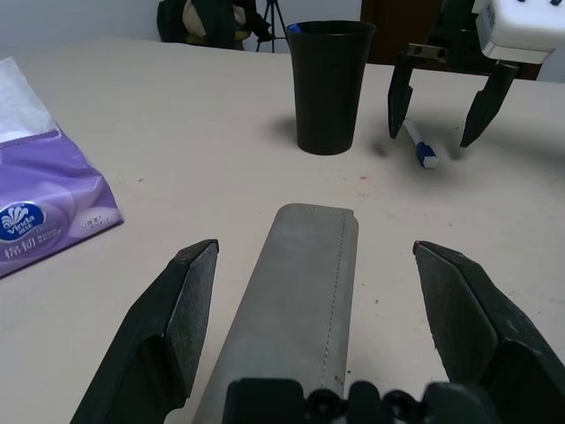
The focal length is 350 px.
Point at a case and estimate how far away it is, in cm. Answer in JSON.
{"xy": [296, 300], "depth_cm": 18.4}
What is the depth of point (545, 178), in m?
0.324
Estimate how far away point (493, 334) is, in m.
0.073
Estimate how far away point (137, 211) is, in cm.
29.5
